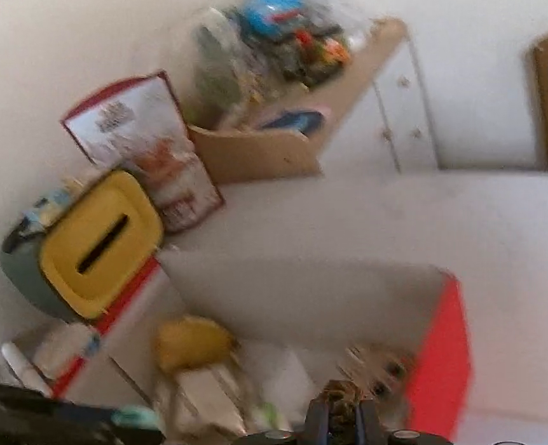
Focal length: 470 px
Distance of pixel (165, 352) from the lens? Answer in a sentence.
Along the camera's viewing axis, pixel (165, 352) is 40.5 cm out.
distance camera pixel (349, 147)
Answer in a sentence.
Pixel (349, 147) sits 77.0 cm from the camera.
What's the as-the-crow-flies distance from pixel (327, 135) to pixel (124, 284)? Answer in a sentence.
Taking depth into account, pixel (327, 135) and pixel (124, 284) are 36.1 cm apart.
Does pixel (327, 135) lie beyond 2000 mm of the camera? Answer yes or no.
no
